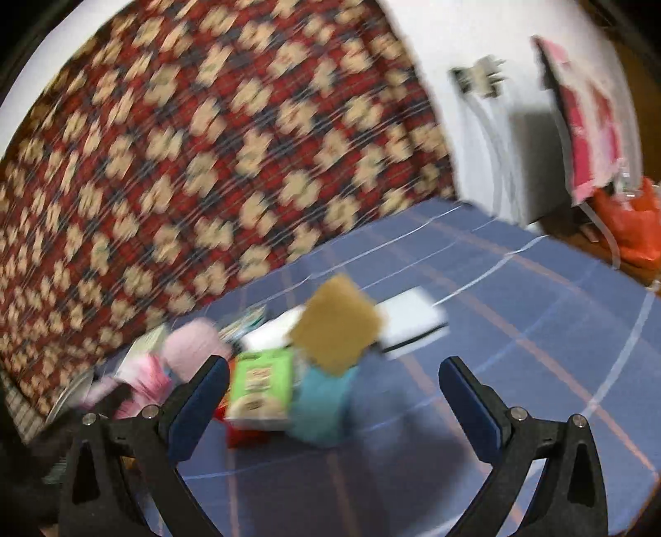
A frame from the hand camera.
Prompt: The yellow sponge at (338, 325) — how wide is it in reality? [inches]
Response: 2.3 in.

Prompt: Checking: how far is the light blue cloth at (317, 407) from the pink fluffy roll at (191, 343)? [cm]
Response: 14.1 cm.

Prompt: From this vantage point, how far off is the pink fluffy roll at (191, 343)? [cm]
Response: 22.0 cm.

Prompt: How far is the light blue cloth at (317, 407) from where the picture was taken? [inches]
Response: 6.9 in.

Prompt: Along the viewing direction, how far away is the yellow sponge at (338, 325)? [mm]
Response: 192 mm.

